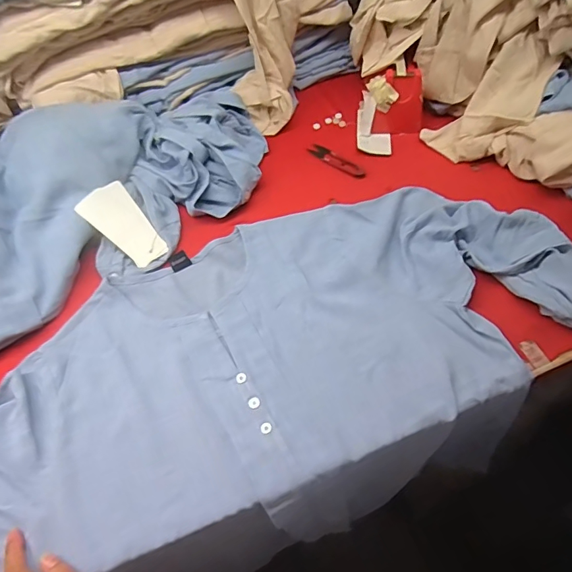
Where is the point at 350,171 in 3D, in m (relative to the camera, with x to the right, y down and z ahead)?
(0.094, -0.165, 0.649)

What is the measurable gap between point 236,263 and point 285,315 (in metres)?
0.102

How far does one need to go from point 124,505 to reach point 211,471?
0.086 m

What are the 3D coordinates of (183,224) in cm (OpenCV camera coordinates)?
(-13.8, -8.3, 60.6)

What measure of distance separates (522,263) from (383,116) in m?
0.303

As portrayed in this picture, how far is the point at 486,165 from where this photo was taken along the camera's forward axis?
0.640 meters

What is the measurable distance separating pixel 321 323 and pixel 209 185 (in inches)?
10.17

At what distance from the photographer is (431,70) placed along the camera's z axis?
2.190ft

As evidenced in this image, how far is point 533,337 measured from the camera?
1.620ft

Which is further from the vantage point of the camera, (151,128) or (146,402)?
(151,128)

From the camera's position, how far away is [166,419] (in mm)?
471

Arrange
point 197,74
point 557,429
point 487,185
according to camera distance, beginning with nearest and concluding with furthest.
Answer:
point 487,185, point 197,74, point 557,429

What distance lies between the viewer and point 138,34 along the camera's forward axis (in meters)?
0.674

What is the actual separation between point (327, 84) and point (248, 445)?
60.8cm

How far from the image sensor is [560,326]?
497mm

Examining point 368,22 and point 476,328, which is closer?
point 476,328

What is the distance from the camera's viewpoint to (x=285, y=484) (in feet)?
1.408

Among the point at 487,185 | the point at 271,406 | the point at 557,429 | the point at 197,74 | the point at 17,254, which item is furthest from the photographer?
the point at 557,429

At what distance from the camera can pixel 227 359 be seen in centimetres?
50.4

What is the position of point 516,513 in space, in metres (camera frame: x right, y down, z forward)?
(0.451, 0.445, 0.881)

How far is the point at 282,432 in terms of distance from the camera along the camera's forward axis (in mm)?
456

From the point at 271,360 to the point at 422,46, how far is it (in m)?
0.507

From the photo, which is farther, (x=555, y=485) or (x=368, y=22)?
(x=555, y=485)
